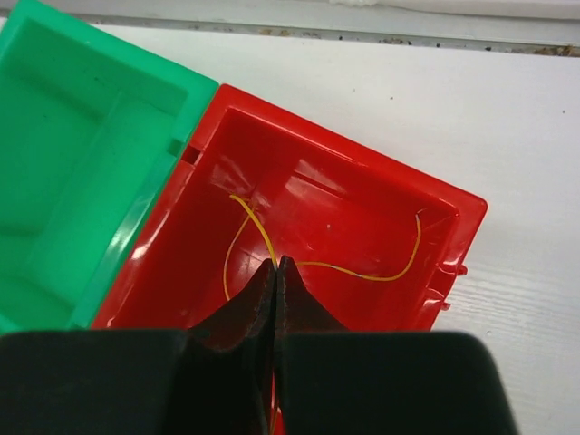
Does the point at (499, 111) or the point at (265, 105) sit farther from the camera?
The point at (499, 111) is the more distant one.

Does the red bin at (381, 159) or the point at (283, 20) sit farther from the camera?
The point at (283, 20) is the more distant one.

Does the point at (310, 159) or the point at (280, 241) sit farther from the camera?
The point at (280, 241) is the more distant one.

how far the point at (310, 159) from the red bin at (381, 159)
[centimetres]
Somewhere around 3.6 centimetres.

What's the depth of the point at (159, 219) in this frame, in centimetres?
Its depth is about 15.0 centimetres.

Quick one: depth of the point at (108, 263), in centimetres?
I'd estimate 15.2 centimetres.

